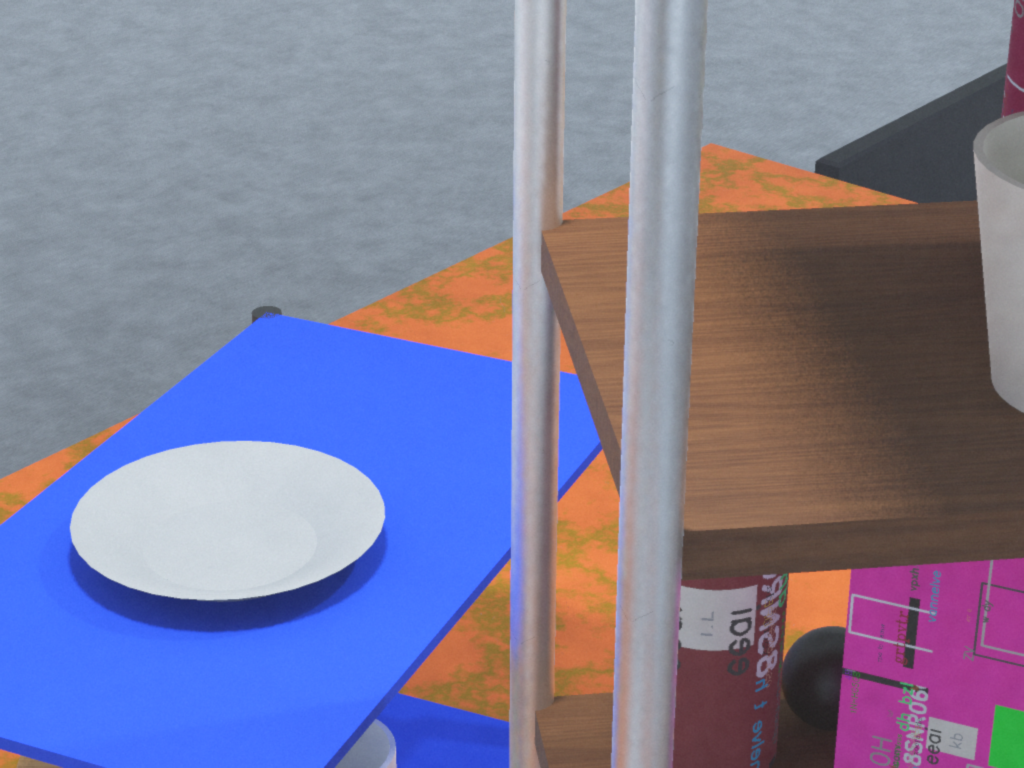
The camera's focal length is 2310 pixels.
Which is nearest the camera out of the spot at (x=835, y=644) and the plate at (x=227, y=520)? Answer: The spot at (x=835, y=644).
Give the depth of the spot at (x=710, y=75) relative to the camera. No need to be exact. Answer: 4.9m.
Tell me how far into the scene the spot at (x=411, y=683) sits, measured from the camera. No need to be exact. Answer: 1.4m.
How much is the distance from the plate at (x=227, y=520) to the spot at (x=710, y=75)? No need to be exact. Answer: 3.9m.
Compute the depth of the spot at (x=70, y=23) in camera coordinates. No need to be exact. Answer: 5.1m.
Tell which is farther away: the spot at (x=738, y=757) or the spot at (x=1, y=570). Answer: The spot at (x=1, y=570).
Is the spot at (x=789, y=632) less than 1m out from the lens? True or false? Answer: False.
